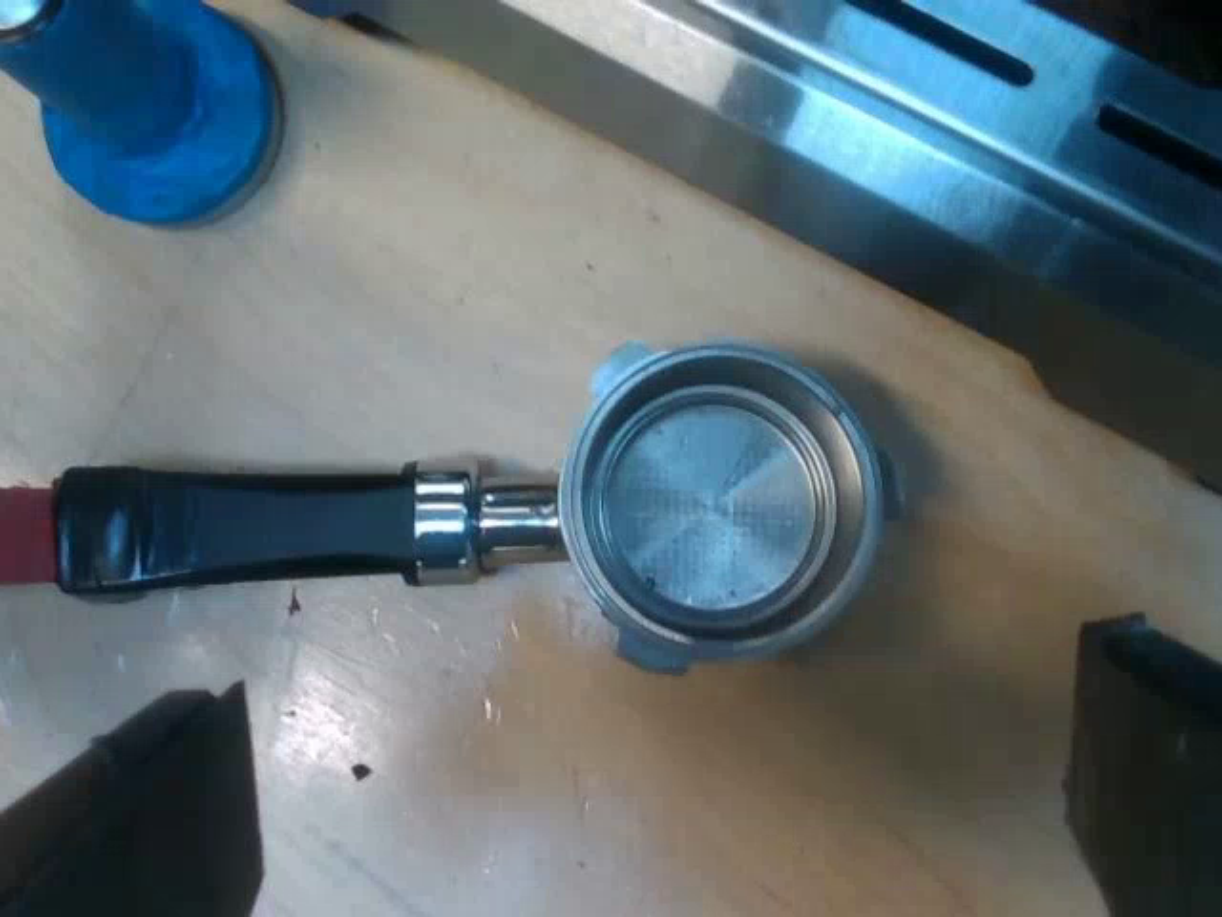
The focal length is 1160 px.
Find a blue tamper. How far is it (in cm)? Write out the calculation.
Position in the image: (153, 96)
Opposite edges: (41, 112), (281, 112)
Size in pixels = 281 - 41 = 240 px
Physical size ~ 5.0 cm
Depth = focal length * physical size / size in pixels = 1160 * 5.0 / 240 = 24.2 cm
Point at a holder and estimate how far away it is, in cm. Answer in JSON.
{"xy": [726, 501], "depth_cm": 23.1}
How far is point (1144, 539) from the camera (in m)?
0.250
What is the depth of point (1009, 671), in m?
0.249
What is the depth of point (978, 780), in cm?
24.8
